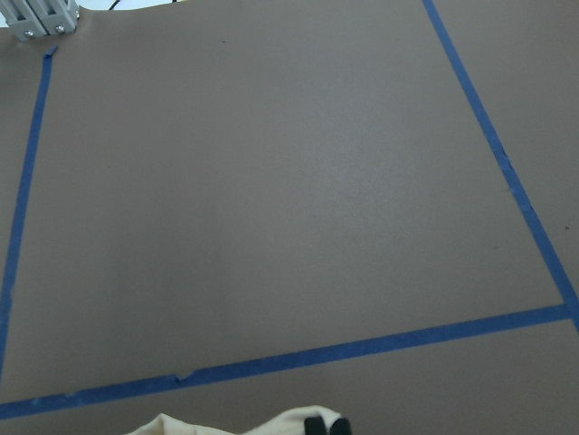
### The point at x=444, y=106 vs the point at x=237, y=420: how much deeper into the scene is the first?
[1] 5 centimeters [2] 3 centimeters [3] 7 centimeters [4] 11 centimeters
4

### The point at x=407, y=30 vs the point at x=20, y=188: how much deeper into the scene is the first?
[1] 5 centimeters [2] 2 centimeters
1

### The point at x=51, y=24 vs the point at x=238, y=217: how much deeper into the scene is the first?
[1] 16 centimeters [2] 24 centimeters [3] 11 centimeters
3

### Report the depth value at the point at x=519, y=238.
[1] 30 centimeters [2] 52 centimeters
1

